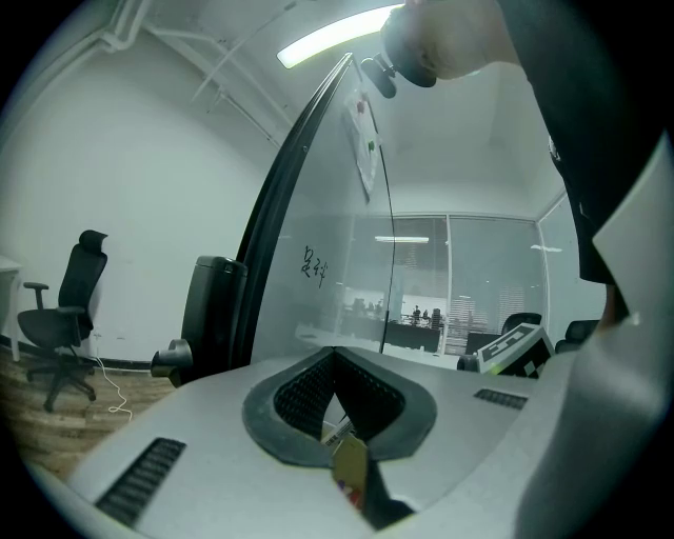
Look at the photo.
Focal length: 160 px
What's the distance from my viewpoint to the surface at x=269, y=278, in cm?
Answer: Maybe 10.0 cm.
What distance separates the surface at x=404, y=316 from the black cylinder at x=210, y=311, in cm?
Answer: Roughly 178.9 cm.
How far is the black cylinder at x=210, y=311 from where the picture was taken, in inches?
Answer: Around 2.3 in.
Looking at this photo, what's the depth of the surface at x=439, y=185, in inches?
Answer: Looks like 67.8 in.
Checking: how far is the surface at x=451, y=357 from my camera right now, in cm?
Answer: About 126.4 cm.
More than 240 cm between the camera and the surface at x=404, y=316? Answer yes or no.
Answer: no
